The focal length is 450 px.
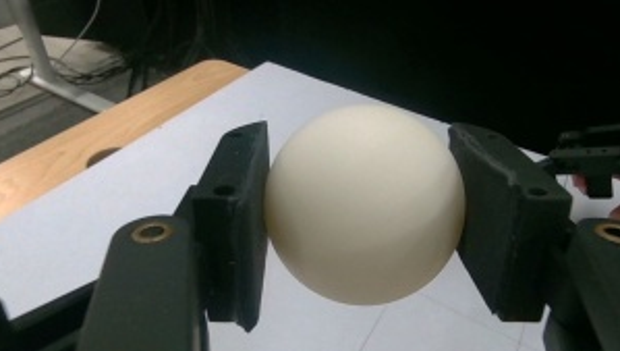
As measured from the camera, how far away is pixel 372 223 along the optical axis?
0.286ft

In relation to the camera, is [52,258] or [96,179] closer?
[52,258]

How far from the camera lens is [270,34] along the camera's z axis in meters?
1.57

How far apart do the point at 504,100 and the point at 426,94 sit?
0.730 feet

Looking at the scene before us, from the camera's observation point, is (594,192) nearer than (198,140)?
Yes

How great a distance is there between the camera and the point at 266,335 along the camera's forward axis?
0.30m

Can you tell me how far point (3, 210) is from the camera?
41.2 centimetres

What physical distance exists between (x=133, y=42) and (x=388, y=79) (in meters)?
1.12

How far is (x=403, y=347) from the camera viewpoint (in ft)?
0.97

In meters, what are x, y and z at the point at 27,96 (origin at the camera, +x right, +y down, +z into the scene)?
(-1.122, -0.312, 1.849)

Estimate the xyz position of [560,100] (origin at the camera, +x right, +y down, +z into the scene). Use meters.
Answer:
(0.603, -0.179, 1.060)

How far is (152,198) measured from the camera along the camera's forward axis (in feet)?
1.31

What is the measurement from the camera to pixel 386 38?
1.28 metres

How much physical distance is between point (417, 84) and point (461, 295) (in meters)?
1.03

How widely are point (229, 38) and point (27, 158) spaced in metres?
1.22

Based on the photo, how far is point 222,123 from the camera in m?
0.50

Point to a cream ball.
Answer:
(363, 202)

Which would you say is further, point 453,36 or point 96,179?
point 453,36
